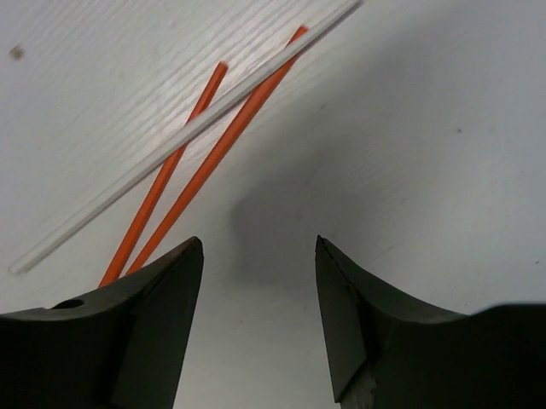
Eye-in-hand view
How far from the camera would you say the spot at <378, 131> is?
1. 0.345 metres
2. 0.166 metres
2
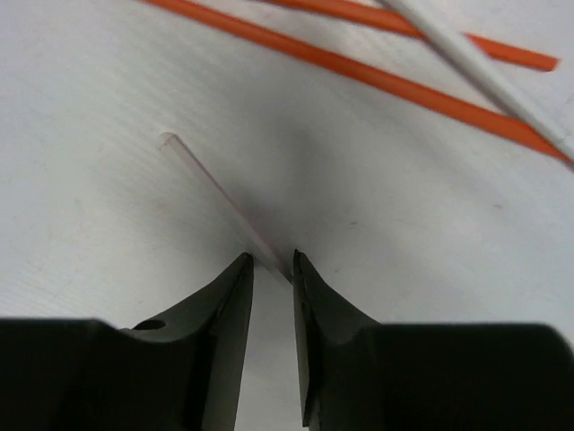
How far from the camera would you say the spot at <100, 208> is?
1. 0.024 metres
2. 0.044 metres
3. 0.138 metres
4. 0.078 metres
3
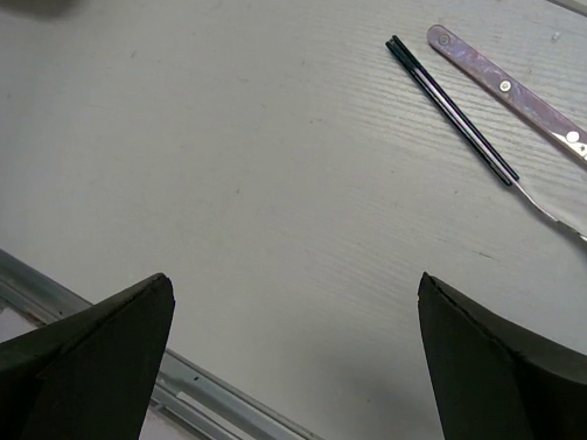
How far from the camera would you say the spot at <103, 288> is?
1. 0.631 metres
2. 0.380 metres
2
